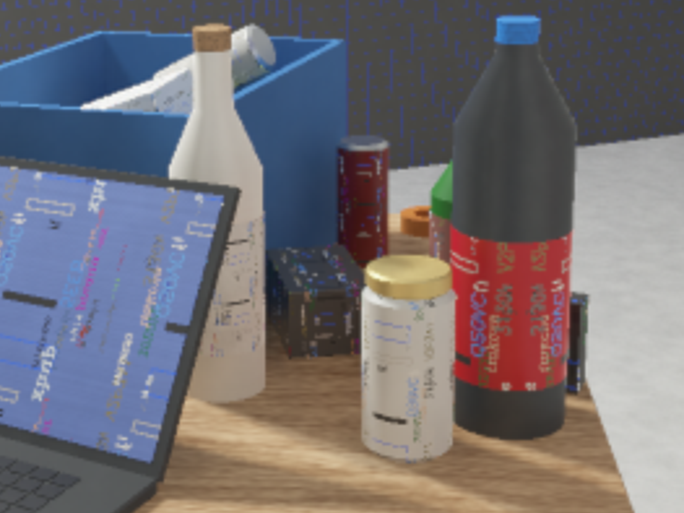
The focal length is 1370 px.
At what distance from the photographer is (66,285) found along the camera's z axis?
1046mm

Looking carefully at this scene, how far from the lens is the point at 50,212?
3.518 ft

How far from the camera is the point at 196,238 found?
40.07 inches

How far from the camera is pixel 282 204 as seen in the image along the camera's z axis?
1346 mm

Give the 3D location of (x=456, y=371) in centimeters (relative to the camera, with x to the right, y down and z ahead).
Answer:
(8.5, 8.7, 108.4)

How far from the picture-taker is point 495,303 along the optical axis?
104.3 centimetres

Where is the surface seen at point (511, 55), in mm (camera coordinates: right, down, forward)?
(120, -145, 1012)

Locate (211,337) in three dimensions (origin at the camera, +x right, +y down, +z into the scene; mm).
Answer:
(-104, 65, 1108)

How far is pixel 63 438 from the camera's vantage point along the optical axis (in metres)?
1.007

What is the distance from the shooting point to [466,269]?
1050mm

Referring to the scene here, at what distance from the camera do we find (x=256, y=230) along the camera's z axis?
3.611ft

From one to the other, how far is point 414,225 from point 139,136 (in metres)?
0.474

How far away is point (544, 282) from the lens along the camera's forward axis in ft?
3.412
